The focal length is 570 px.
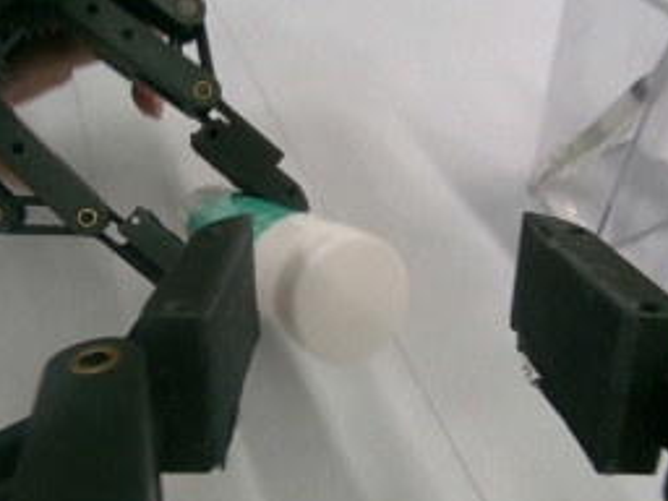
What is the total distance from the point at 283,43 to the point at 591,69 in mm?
194

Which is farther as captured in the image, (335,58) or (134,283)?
(335,58)

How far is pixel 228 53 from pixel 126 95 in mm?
61

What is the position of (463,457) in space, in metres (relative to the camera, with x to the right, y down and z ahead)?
(0.040, 0.063, 0.175)

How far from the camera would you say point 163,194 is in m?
0.26

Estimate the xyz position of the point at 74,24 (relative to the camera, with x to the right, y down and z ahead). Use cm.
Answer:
(-6.6, -5.8, 14.2)

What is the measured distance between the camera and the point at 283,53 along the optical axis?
1.018 ft

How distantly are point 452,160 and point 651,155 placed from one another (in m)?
0.10

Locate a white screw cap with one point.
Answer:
[327,288]

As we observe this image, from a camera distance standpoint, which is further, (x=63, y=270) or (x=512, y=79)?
(x=512, y=79)

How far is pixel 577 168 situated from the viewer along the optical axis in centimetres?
19.6

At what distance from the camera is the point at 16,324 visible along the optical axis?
0.744 feet

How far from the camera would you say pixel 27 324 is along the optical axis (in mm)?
226

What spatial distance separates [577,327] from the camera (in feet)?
0.27

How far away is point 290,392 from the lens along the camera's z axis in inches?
7.68

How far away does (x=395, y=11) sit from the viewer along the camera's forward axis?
32.0 centimetres

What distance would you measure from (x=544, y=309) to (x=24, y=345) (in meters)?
0.20

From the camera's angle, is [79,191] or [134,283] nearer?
[79,191]
